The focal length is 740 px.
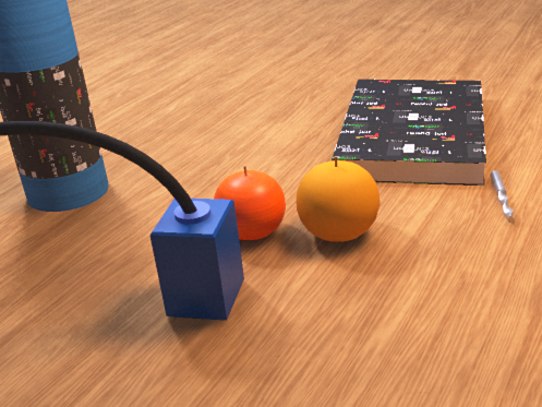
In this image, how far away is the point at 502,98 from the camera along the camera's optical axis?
976 millimetres

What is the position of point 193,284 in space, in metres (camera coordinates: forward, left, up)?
(0.603, 0.062, -0.066)

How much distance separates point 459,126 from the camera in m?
0.846

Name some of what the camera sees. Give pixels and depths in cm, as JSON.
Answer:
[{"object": "book", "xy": [416, 131], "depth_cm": 84.3}]

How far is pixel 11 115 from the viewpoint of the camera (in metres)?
0.758

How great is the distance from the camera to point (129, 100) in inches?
42.26

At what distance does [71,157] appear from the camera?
0.783 metres

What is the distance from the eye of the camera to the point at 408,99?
92.7cm

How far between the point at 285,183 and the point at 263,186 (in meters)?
0.128

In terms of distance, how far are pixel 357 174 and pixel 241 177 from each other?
0.360 ft

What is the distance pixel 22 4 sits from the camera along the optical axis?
701 millimetres

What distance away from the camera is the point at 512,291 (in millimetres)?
614

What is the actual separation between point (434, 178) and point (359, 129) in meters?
0.120

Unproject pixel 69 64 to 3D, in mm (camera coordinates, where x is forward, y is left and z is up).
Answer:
(752, 199, 137)
